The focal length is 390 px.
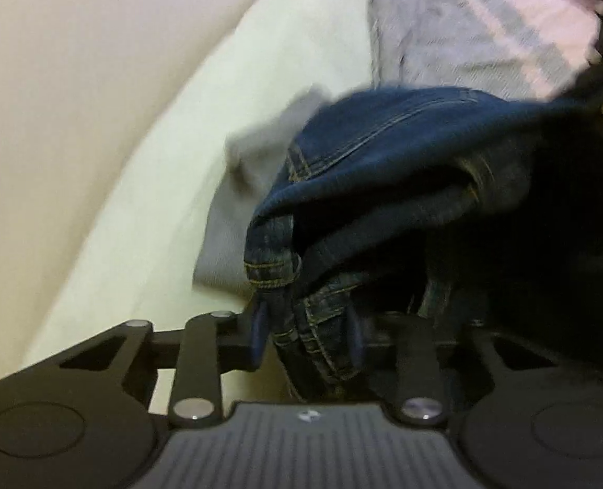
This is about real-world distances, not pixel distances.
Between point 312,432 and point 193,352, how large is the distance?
0.122 ft

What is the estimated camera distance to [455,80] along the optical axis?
0.566 metres

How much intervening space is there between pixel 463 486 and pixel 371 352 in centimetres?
5.0

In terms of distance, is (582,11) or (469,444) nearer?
(469,444)

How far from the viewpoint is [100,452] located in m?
0.050

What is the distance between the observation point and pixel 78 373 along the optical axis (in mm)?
69

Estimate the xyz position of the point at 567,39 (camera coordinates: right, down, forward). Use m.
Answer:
(0.520, -0.393, 0.548)

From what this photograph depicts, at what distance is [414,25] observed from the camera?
69.5cm

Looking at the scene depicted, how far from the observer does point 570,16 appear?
587 mm

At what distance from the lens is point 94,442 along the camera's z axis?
0.052 metres

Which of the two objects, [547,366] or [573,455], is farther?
[547,366]

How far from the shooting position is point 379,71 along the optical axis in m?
0.592

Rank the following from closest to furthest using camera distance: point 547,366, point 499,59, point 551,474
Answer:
point 551,474 → point 547,366 → point 499,59

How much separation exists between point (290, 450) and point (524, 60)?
730 mm

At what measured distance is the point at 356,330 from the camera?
10.4 cm

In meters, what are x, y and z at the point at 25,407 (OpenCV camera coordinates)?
(-0.053, 0.032, 0.056)

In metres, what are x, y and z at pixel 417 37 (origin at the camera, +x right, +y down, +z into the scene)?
(0.228, -0.408, 0.668)

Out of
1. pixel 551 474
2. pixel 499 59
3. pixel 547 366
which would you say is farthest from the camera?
pixel 499 59

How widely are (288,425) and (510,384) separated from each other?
43mm

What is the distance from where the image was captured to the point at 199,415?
6.3 centimetres

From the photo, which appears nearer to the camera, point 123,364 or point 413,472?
point 413,472

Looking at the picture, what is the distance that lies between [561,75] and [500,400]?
0.673 m

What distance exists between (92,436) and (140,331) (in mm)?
43
